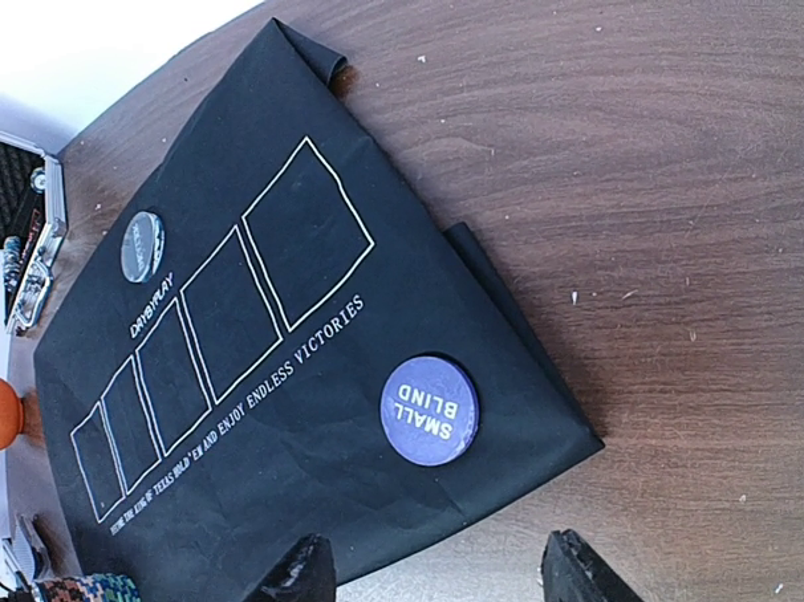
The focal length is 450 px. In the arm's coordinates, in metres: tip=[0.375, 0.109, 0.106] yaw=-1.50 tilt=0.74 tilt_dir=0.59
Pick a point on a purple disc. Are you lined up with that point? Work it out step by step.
Purple disc: at (429, 403)
Where the gripper would land if lowered vertically: (524, 493)
Offset right in the image ~ -0.039 m
Offset up in the image ~ 0.038 m
Image right, in the arm's axes = (cos(yaw), sin(yaw)) = (cos(-1.50), sin(-1.50)) = (0.071, -0.997)
Image up, in the arm's axes = (-sin(yaw), cos(yaw)) = (0.997, 0.071)
Move = offset right * image right + offset up * image up = -0.039 * (0.071, -0.997) + 0.038 * (0.997, 0.071) = (0.035, 0.042) m
Goal = tip + move = (0.375, 0.109) + (0.035, 0.042) = (0.410, 0.151) m
Length of the move = sqrt(0.035**2 + 0.042**2) = 0.055 m
Lined up (within 0.02 m)? 0.055 >= 0.02, so no
